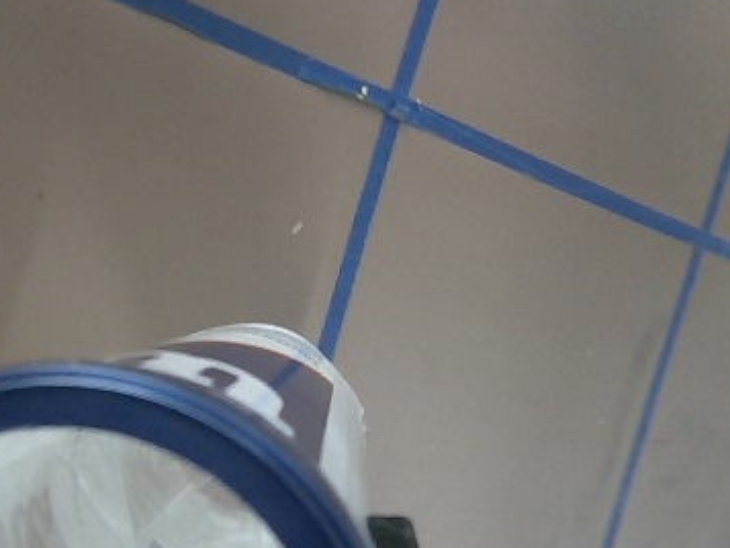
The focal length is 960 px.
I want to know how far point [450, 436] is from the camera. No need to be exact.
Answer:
47 centimeters from the camera.
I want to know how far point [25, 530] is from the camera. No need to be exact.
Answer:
18 centimeters from the camera.
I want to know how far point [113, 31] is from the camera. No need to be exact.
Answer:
32 centimeters from the camera.
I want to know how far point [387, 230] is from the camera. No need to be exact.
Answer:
42 centimeters from the camera.
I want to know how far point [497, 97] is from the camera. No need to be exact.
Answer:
44 centimeters from the camera.
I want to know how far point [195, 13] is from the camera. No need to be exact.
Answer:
34 centimeters from the camera.
